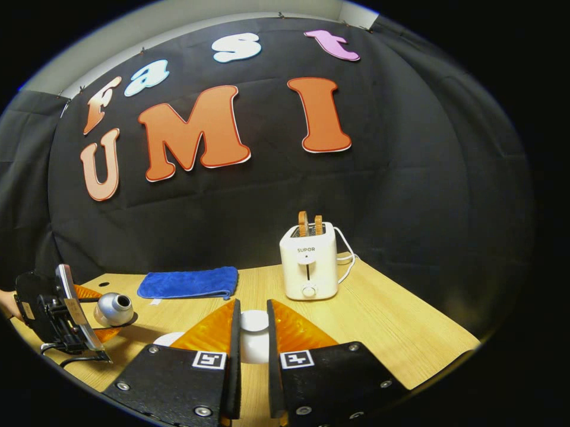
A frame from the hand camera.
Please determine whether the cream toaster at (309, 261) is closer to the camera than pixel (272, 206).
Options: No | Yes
Yes
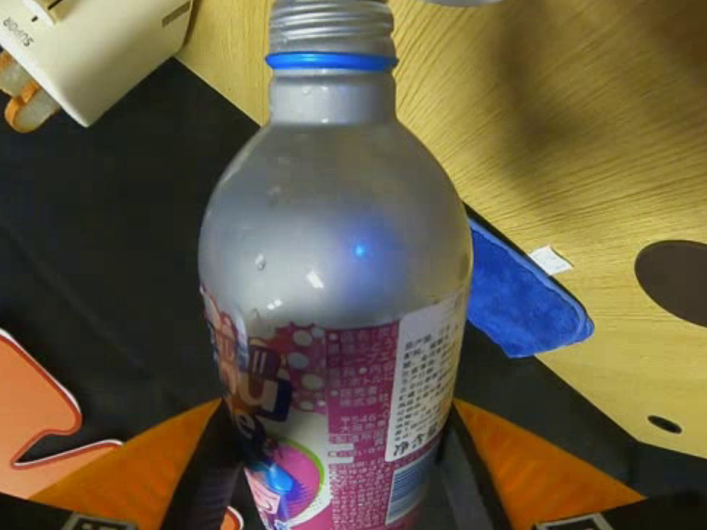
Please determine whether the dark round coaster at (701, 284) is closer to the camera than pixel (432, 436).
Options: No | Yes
No
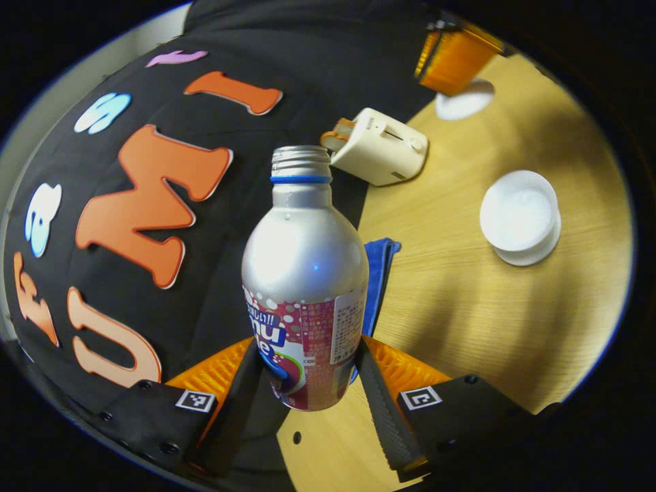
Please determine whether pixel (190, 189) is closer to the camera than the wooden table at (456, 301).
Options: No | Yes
No
